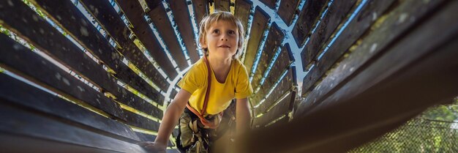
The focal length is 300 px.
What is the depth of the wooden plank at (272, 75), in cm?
198.5
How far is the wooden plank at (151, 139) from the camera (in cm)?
210.2
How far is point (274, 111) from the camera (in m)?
1.898
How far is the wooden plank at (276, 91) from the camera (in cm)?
205.9
